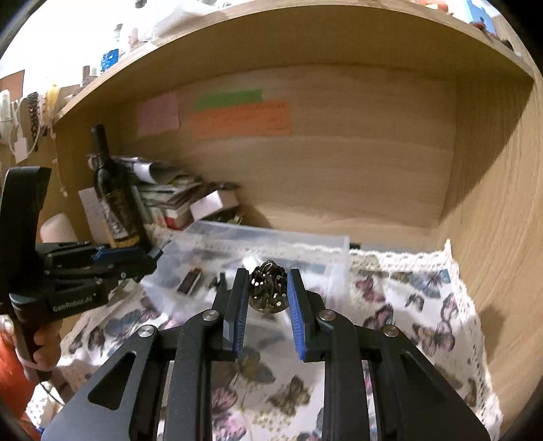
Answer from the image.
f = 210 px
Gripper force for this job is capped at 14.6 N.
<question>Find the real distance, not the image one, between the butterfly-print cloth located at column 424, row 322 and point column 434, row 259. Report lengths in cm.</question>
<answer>13.0 cm</answer>
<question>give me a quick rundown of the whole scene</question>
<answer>A clear plastic bin with a few small items sits on a table covered with a butterfly-print cloth, with two black gripper jaws in front of it. A dark bottle and a pile of books or papers are on the left, along with a hand holding a black device. Behind is a wooden wall with colored paper on it and a curved wooden shelf overhead.</answer>
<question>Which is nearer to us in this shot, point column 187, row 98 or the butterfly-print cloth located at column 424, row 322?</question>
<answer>the butterfly-print cloth located at column 424, row 322</answer>
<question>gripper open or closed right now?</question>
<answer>It's partly open, with a gap between the two jaws.</answer>
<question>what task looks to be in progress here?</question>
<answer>It looks like small items are being moved into or out of a clear container.</answer>
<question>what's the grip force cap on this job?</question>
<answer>14.6 N</answer>
